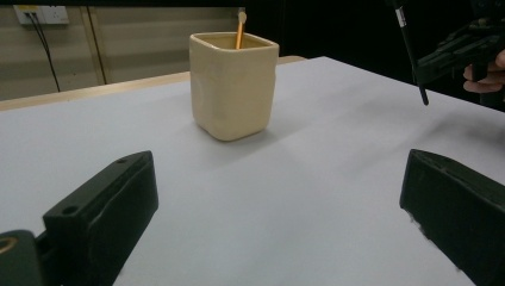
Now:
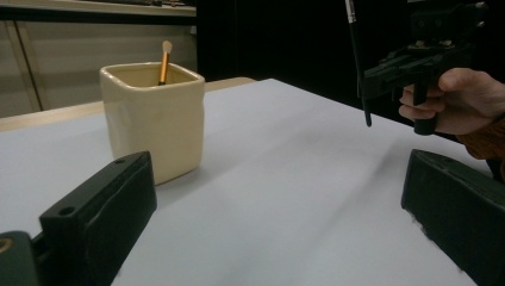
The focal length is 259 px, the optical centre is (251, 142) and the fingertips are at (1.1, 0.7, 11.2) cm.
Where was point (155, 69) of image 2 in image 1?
[231, 38]
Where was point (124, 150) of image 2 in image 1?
[206, 110]
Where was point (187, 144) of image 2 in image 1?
[259, 106]
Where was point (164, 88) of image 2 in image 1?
[247, 51]
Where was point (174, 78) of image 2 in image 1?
[247, 46]
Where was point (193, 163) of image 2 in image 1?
[262, 125]
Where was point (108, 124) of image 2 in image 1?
[192, 86]
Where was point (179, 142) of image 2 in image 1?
[253, 103]
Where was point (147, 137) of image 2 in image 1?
[228, 96]
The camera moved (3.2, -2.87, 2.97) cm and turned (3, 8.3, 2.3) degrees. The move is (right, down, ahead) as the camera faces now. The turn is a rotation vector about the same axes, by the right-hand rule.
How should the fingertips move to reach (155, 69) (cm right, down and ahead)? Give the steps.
In image 1: (231, 38)
Lens distortion: small
Without the rotation = (231, 38) rotated by (-3, -8.3, -2.3) degrees = (189, 53)
Parallax in x = 189 - 155 = 34 px
Pixels from centre = 189 - 251 = -62 px
Depth = (focal length × move right - pixels from centre × move ahead) / parallax = (259 × 3.2 - (-62) × 2.97) / 34 = (828.8 - (-184.14)) / 34 = 1012.94 / 34 = 29.8 cm
Right of the camera = (x - centre x) × depth / focal length = (155 - 251) × 29.8 / 259 = -11.0 cm
Down from the camera = (y - centre y) × depth / focal length = (69 - 142) × 29.8 / 259 = -8.4 cm
From the fingertips = (right, down, depth) - fingertips = (-11.0, -8.4, 29.8) - (1.1, 0.7, 11.2) = (-12.1, -9.1, 18.6) cm
Would closing now pinch that exact spot? no
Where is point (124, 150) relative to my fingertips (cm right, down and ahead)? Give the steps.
In image 1: (206, 110)
Lens distortion: small
Without the rotation = (206, 110) rotated by (-3, -8.3, -2.3) degrees = (165, 125)
Parallax in x = 165 - 124 = 41 px
Pixels from centre = 165 - 251 = -86 px
Depth = (focal length × move right - pixels from centre × move ahead) / parallax = (259 × 3.2 - (-86) × 2.97) / 41 = (828.8 - (-255.42)) / 41 = 1084.22 / 41 = 26.4 cm
Right of the camera = (x - centre x) × depth / focal length = (124 - 251) × 26.4 / 259 = -12.9 cm
Down from the camera = (y - centre y) × depth / focal length = (150 - 142) × 26.4 / 259 = 0.8 cm
From the fingertips = (right, down, depth) - fingertips = (-12.9, 0.8, 26.4) - (1.1, 0.7, 11.2) = (-14.0, 0.1, 15.2) cm
Would closing now pinch that exact spot? no
